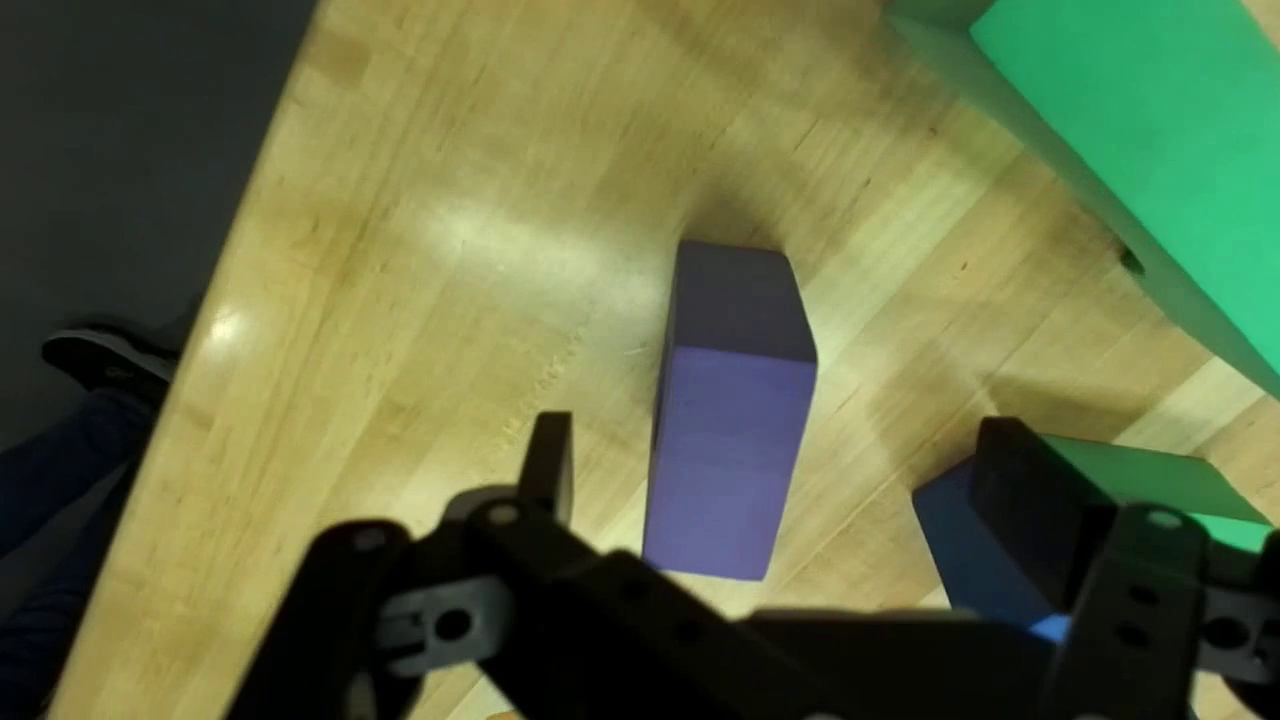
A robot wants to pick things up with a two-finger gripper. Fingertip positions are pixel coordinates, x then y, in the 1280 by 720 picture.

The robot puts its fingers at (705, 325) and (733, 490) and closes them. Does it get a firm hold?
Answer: No

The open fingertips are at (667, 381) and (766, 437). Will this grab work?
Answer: No

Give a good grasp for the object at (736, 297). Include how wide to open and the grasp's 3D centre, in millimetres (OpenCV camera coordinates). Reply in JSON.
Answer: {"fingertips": [[623, 401], [817, 425]], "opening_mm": 58, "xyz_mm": [24, 16, 218]}

